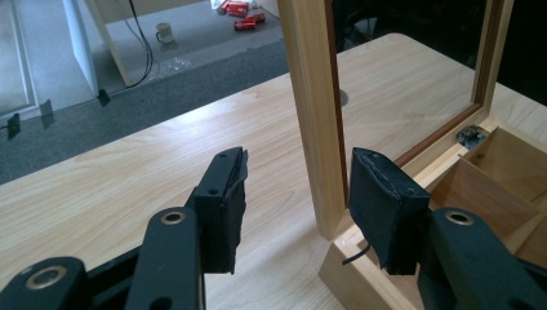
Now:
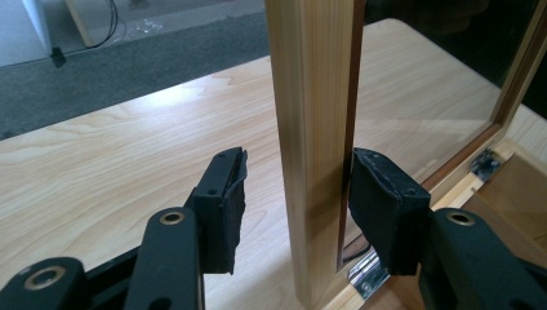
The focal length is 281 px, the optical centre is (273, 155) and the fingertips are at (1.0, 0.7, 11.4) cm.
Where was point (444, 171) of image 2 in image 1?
[430, 140]
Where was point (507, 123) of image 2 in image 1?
[487, 102]
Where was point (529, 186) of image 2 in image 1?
[515, 154]
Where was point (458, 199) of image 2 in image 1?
[446, 163]
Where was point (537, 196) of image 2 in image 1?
[523, 162]
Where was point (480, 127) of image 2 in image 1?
[463, 107]
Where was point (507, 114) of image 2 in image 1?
[484, 94]
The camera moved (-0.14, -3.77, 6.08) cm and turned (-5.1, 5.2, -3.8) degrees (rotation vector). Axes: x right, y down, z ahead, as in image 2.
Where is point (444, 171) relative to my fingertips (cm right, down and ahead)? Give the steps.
Same point in image 1: (430, 140)
Lens distortion: small
Corrected for the turn = (430, 140) rotated by (5.1, -5.2, 3.8) degrees = (400, 125)
Disparity in y = 125 - 171 = -46 px
Pixels from centre = 125 - 155 = -30 px
Depth = (focal length · move down - pixels from centre · move ahead) / disparity = (281 · (-3.77) - (-30) · 6.08) / (-46) = (-1059.37 - (-182.4)) / (-46) = -876.97 / (-46) = 19.1 cm
Right of the camera = (x - centre x) · depth / focal length = (444 - 273) · 19.1 / 281 = 11.6 cm
Down from the camera = (y - centre y) · depth / focal length = (171 - 155) · 19.1 / 281 = 1.1 cm
Offset = (right, down, depth) - fingertips = (11.6, 1.1, 19.1) - (1.0, 0.7, 11.4) = (10.6, 0.4, 7.7) cm
Between the fingers? no
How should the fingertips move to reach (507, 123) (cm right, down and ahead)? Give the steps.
Same point in image 1: (487, 102)
Lens distortion: small
Corrected for the turn = (487, 102) rotated by (5.1, -5.2, 3.8) degrees = (456, 93)
Disparity in x = 456 - 507 = -51 px
Pixels from centre = 456 - 273 = 183 px
Depth = (focal length · move right - pixels from centre · move ahead) / disparity = (281 · (-0.14) - 183 · 6.08) / (-51) = (-39.34 - 1112.64) / (-51) = -1151.98 / (-51) = 22.6 cm
Right of the camera ≈ 19.1 cm
Down from the camera ≈ -2.6 cm
Offset = (right, down, depth) - fingertips = (19.1, -2.6, 22.6) - (1.0, 0.7, 11.4) = (18.1, -3.3, 11.2) cm
Between the fingers? no
